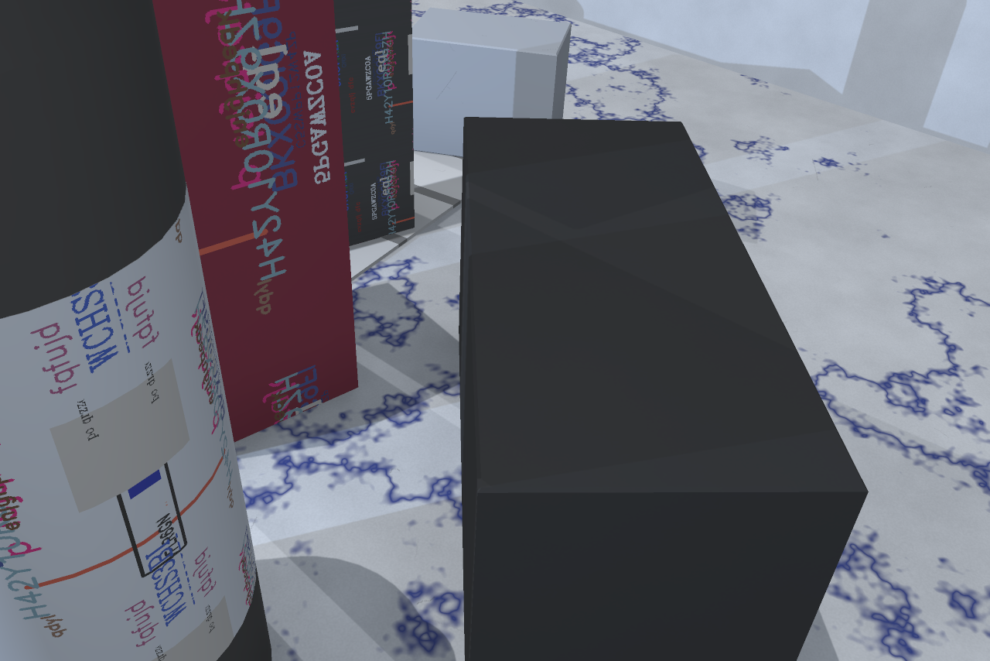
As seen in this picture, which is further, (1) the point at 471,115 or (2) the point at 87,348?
(1) the point at 471,115

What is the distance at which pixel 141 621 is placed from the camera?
0.606 feet

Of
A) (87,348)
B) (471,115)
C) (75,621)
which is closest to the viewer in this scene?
(87,348)

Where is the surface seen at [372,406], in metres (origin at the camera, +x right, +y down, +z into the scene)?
(-0.047, 0.029, 0.344)

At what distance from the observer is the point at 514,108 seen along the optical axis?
0.49 meters

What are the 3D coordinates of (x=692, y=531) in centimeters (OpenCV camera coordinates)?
(4.2, 4.3, 19.0)

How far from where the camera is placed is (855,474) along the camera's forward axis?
0.617 feet

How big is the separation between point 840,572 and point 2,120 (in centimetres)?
26.9

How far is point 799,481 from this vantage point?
7.31 inches

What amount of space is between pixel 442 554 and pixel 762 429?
12.9cm

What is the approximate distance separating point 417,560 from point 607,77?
17.22 inches

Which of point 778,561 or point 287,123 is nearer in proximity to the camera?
point 778,561

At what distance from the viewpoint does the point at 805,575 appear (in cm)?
20.1

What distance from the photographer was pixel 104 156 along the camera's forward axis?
0.445ft

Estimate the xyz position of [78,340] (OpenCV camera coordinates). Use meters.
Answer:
(-0.067, 0.002, 0.144)

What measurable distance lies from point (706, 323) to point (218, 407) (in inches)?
4.77

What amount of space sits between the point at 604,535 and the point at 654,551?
0.01m

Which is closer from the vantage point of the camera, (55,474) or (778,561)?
(55,474)

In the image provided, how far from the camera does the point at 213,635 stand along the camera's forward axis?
0.21 m

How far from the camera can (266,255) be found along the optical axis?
29.0cm

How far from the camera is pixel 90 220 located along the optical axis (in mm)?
137

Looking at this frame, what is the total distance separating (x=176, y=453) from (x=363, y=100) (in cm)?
25.3

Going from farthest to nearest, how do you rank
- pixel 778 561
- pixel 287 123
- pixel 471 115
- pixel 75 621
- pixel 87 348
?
pixel 471 115, pixel 287 123, pixel 778 561, pixel 75 621, pixel 87 348
